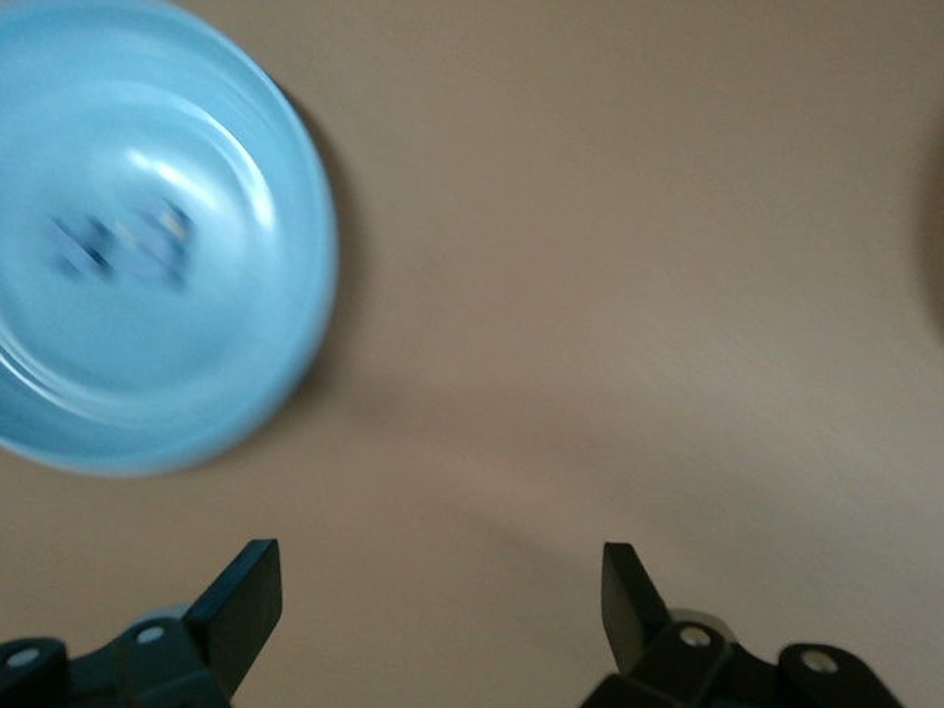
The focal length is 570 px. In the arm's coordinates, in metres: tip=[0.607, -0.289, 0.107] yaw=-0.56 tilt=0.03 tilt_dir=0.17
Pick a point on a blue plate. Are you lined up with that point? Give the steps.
Blue plate: pixel (168, 239)
Where the gripper would land: (450, 473)
Error right in the image ≈ -0.124 m
Error up in the image ≈ 0.112 m
Image right, in the arm's axes = (cos(yaw), sin(yaw)) = (cos(-0.56), sin(-0.56)) = (0.847, -0.531)
Image up, in the arm's axes = (-sin(yaw), cos(yaw)) = (0.531, 0.847)
Move = error right × image right + error up × image up = -0.124 × (0.847, -0.531) + 0.112 × (0.531, 0.847) = (-0.046, 0.161) m
Goal = tip + move = (0.607, -0.289) + (-0.046, 0.161) = (0.561, -0.128) m
Distance to move = √((-0.046)² + 0.161²) = 0.167 m
Lined up (within 0.02 m)? 0.167 ≥ 0.02, so no
